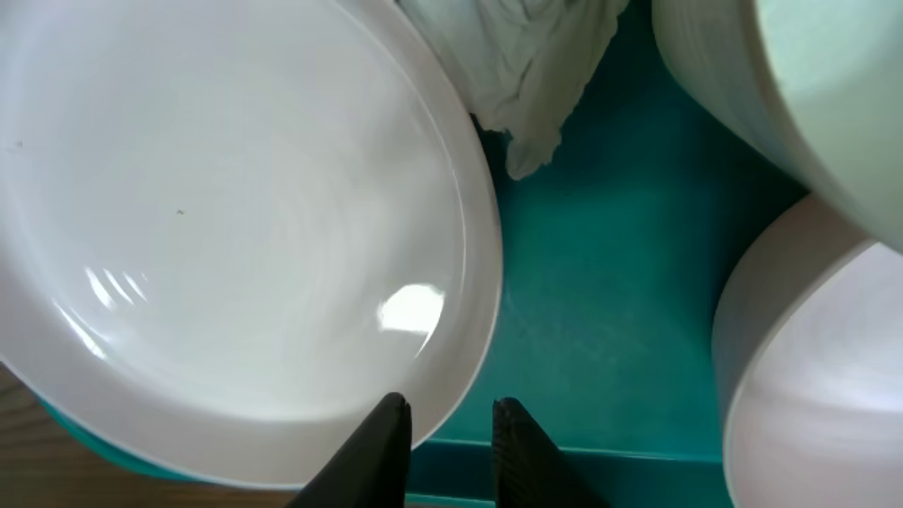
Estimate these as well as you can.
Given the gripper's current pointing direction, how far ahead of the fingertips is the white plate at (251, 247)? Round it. 6cm.
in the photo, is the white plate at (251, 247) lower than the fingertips No.
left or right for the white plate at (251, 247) Left.
